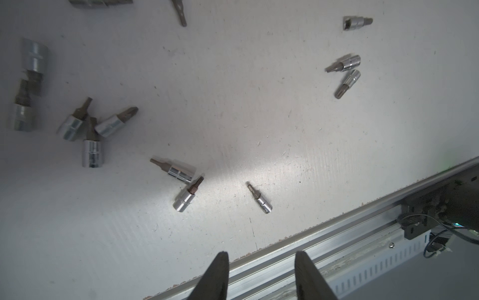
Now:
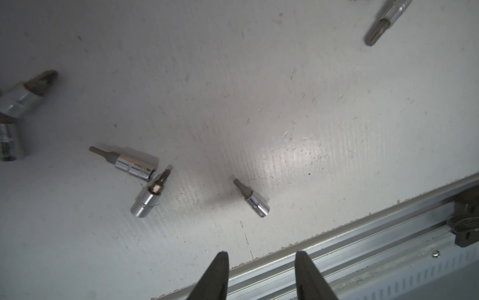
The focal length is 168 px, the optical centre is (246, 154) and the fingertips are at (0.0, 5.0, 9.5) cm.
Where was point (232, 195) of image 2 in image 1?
[245, 197]
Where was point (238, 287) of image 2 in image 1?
[244, 275]
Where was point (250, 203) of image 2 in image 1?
[258, 203]
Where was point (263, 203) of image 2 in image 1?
[268, 203]
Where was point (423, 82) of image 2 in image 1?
[372, 121]
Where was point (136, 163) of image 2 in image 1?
[182, 172]
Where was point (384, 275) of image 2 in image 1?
[356, 264]
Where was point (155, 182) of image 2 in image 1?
[192, 186]
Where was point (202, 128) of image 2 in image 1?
[228, 148]
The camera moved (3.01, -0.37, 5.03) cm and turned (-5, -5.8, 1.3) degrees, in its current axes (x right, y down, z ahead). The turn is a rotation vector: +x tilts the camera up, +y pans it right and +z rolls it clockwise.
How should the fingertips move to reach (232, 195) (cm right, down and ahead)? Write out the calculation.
In image 1: (245, 197)
Lens distortion: small
Corrected for the turn = (245, 197) rotated by (5, 5.8, -1.3) degrees = (263, 182)
Parallax in x = 263 - 232 = 31 px
Pixels from centre = 263 - 246 = 17 px
Depth = (focal length * move right - pixels from centre * move ahead) / parallax = (168 * 3.01 - 17 * 5.03) / 31 = (505.68 - 85.51) / 31 = 420.17 / 31 = 13.6 cm
Right of the camera ~ -1.1 cm
Down from the camera ~ 3.1 cm
From the fingertips = (right, down, depth) - fingertips = (-1.1, 3.1, 13.6) - (0.0, 5.0, 9.5) = (-1.1, -1.9, 4.1) cm
Between the fingers? no
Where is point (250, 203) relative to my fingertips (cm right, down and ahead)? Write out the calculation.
In image 1: (258, 203)
Lens distortion: small
Corrected for the turn = (258, 203) rotated by (5, 5.8, -1.3) degrees = (276, 187)
Parallax in x = 276 - 250 = 26 px
Pixels from centre = 276 - 246 = 30 px
Depth = (focal length * move right - pixels from centre * move ahead) / parallax = (168 * 3.01 - 30 * 5.03) / 26 = (505.68 - 150.9) / 26 = 354.78 / 26 = 13.6 cm
Right of the camera ~ 0.4 cm
Down from the camera ~ 3.7 cm
From the fingertips = (right, down, depth) - fingertips = (0.4, 3.7, 13.6) - (0.0, 5.0, 9.5) = (0.4, -1.3, 4.1) cm
Between the fingers? no
